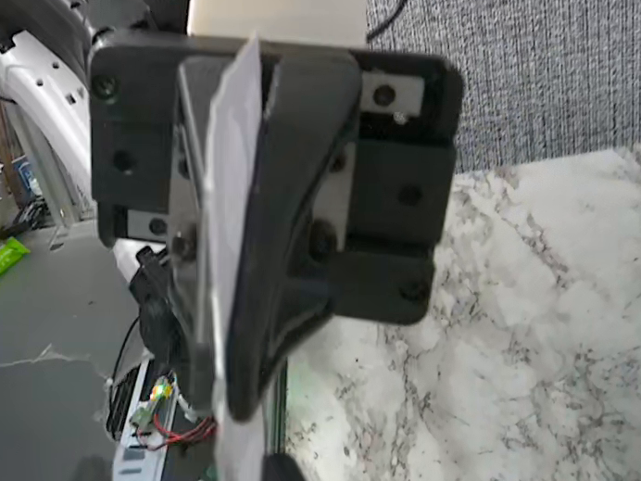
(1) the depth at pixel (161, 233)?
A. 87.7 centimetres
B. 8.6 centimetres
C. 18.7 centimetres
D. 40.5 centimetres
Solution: C. 18.7 centimetres
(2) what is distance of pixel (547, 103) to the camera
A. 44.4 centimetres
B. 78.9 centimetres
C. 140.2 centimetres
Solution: B. 78.9 centimetres
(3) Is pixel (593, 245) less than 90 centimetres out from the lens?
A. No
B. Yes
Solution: B. Yes
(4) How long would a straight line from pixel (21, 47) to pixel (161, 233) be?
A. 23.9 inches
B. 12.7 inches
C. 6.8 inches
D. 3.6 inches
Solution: B. 12.7 inches
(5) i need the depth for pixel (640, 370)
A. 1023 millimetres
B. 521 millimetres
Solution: B. 521 millimetres
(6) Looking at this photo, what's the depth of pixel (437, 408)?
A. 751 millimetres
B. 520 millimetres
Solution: B. 520 millimetres
